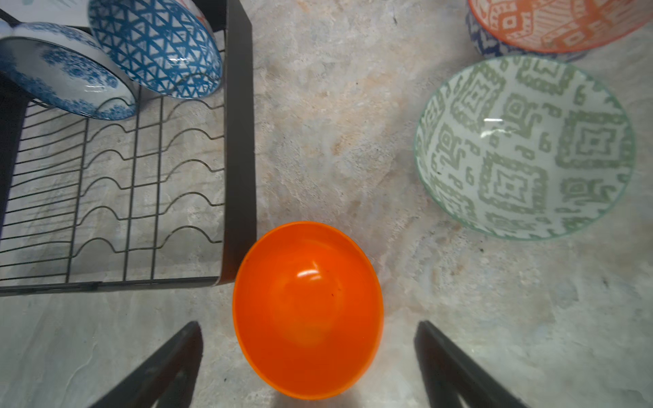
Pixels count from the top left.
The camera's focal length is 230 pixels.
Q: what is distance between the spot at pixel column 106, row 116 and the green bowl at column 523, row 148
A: 48.0 centimeters.
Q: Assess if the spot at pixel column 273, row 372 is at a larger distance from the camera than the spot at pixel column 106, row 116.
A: Nope.
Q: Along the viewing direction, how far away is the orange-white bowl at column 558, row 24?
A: 19.4 centimeters.
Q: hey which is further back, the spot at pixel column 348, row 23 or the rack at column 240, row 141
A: The spot at pixel column 348, row 23.
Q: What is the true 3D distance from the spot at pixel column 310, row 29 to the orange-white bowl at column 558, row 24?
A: 23.2 centimeters.
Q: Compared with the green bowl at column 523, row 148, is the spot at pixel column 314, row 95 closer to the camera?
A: Nope.
